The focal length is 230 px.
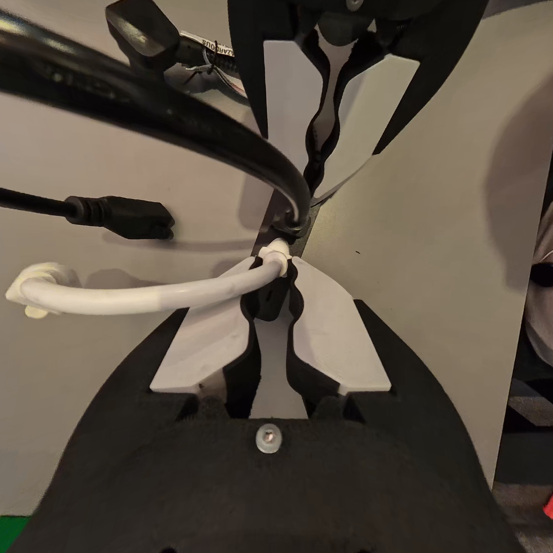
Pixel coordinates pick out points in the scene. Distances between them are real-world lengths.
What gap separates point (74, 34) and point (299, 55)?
207 mm

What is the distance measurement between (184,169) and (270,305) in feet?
0.442

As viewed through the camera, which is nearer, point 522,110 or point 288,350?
point 288,350

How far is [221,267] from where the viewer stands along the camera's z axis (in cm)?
20.8

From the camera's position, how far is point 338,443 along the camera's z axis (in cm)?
4.9

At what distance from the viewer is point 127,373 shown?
0.221 feet

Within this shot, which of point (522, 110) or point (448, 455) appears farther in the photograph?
point (522, 110)

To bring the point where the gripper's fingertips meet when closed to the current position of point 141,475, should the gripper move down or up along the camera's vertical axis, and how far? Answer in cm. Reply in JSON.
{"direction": "down", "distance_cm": 4.7}

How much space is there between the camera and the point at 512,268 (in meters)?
0.211

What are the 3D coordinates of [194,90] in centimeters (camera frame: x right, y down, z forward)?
(-6.5, -14.9, 18.6)

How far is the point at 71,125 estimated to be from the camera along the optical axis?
0.188m

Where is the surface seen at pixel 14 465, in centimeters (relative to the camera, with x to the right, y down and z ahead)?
(-26.5, 19.1, 23.5)

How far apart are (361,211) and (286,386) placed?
0.583 ft

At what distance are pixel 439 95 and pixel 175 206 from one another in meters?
0.236

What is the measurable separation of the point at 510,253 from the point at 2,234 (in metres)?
0.448

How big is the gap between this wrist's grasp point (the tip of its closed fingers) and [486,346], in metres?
0.229

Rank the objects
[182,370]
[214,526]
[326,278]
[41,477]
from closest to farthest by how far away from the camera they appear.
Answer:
[214,526]
[182,370]
[326,278]
[41,477]

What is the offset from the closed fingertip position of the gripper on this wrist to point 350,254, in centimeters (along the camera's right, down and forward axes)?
(6.7, -1.1, 6.4)

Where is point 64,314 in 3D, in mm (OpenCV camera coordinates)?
(-191, 35, 209)

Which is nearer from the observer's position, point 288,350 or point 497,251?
point 288,350

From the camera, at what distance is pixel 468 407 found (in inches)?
9.15

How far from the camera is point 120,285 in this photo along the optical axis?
209mm

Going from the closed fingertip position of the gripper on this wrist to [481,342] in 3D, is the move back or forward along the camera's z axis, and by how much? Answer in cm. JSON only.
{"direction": "forward", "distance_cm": 7.8}

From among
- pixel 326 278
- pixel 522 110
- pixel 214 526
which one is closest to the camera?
pixel 214 526

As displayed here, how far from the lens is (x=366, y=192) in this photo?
0.656 ft

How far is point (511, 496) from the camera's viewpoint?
113.0cm

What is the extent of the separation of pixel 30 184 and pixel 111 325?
0.442 ft
